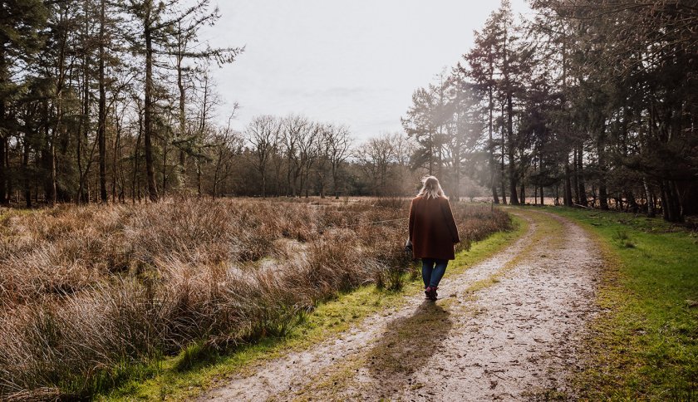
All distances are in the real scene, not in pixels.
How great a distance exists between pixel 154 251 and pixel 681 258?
12.6 m

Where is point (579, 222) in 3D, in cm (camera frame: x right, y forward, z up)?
(1166, 1564, -107)

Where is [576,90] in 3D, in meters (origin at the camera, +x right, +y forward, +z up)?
(13.08, 17.80, 6.33)

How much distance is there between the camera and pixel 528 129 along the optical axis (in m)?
28.0

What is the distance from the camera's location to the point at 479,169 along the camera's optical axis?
109ft

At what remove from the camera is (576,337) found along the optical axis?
364 centimetres

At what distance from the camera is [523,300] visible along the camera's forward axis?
5.02 metres

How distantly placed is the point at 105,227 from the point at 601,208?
92.8 ft

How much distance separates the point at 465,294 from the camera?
546 centimetres

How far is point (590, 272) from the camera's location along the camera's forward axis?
6.52 metres

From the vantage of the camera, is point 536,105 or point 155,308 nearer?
point 155,308

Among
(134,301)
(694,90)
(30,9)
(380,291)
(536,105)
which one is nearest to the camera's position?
(134,301)

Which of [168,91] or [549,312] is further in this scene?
[168,91]

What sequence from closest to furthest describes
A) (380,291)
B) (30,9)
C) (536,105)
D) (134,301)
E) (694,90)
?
1. (134,301)
2. (380,291)
3. (694,90)
4. (30,9)
5. (536,105)

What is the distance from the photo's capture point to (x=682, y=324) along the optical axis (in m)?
3.80

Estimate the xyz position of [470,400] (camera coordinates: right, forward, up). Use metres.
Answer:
(1.05, 2.66, -1.72)

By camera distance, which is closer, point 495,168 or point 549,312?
point 549,312

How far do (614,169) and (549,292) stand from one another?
14185mm

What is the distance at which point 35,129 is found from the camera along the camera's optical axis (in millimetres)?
18172

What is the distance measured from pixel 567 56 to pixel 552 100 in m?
17.9

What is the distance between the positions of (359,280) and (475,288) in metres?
2.26

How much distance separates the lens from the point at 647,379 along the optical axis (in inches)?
110

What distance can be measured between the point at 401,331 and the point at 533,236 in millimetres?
10234
